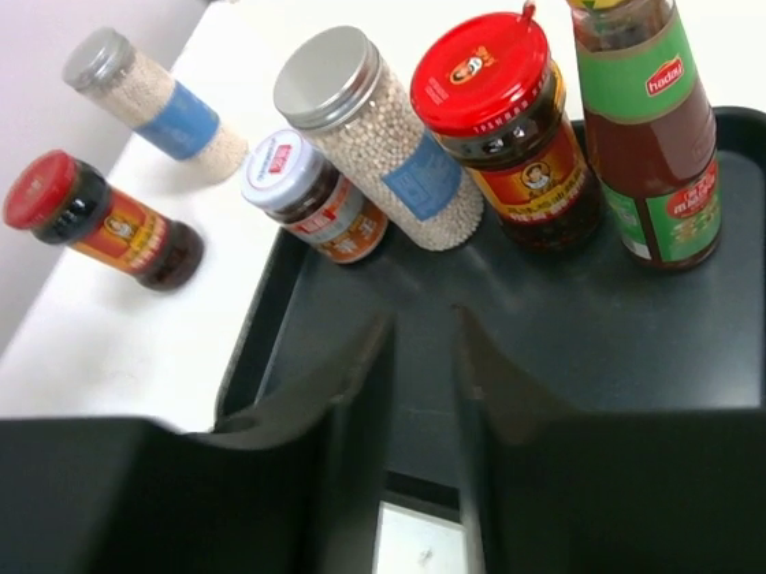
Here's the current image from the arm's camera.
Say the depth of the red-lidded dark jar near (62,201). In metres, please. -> 0.384 metres
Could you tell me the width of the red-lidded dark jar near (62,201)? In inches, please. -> 2.2 inches
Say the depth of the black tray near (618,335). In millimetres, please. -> 292 millimetres
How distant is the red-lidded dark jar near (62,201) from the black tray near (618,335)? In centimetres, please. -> 39.0 centimetres
